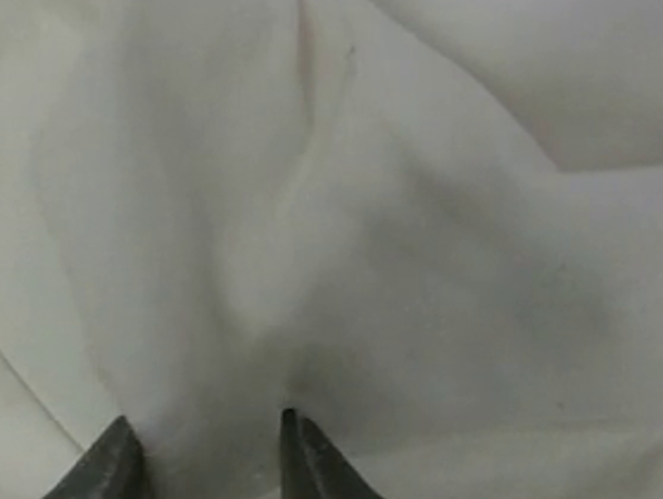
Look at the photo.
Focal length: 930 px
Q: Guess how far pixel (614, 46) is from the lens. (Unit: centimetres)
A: 14.3 centimetres
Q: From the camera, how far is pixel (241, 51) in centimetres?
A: 13.6 centimetres
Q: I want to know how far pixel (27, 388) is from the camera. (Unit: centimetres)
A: 15.9 centimetres
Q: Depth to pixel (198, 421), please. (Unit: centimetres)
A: 14.0 centimetres
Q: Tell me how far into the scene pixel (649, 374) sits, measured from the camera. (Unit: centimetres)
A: 14.2 centimetres
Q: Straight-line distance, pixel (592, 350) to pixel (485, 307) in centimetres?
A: 1.7 centimetres
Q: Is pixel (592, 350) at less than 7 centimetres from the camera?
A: no
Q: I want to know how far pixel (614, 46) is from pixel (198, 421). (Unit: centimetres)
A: 8.3 centimetres
